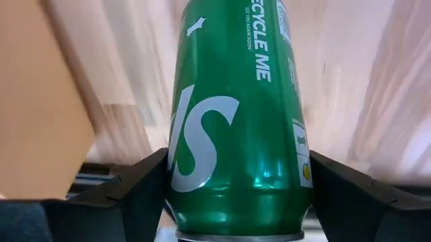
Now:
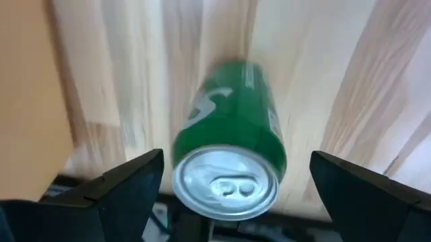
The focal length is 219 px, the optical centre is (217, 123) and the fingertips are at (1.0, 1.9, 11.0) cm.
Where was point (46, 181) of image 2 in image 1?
[72, 171]
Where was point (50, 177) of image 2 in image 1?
[75, 167]
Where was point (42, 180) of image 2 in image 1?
[67, 172]
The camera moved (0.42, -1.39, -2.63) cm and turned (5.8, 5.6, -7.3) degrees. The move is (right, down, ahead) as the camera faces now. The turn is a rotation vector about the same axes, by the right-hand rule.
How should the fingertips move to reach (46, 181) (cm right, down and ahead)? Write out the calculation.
Match in image 1: (72, 171)
Lens distortion: small
Without the rotation = (72, 171) rotated by (-5.8, -5.6, 7.3) degrees = (28, 177)
Disparity in x = 28 − 46 = -18 px
Pixels from centre = 28 − 217 = -189 px
Depth = (focal length × move right − pixels from centre × move ahead) ÷ disparity = (219 × 0.42 − (-189) × (-2.63)) ÷ (-18) = (91.98 − 497.07) ÷ (-18) = -405.09 ÷ (-18) = 22.5 cm
Right of the camera ≈ -17.9 cm
Down from the camera ≈ 6.1 cm
From the fingertips = (right, down, depth) − fingertips = (-17.9, 6.1, 22.5) − (1.0, 1.9, 11.0) = (-18.9, 4.2, 11.5) cm
Would closing now pinch that exact spot? no
